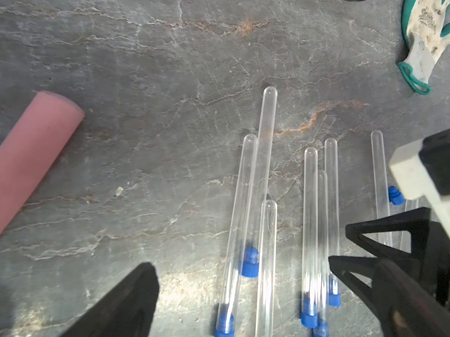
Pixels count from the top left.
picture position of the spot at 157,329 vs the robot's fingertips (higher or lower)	lower
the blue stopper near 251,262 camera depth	20.6cm
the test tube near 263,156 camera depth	23.0cm
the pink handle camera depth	13.5cm
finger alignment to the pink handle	13.0cm to the left, 2.0cm up
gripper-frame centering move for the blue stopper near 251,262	0.7cm to the left, 9.2cm down
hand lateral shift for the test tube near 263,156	0.3cm to the right
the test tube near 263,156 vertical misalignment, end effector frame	2.9cm down
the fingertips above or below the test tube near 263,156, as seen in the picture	below
